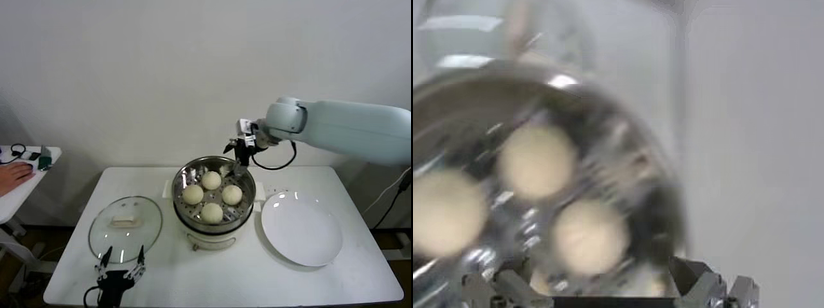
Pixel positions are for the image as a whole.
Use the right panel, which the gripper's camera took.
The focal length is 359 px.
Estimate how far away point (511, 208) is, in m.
0.355
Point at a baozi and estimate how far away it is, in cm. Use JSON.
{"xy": [537, 159], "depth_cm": 35.9}
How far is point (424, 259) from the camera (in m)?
0.311
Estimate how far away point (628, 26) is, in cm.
72.8
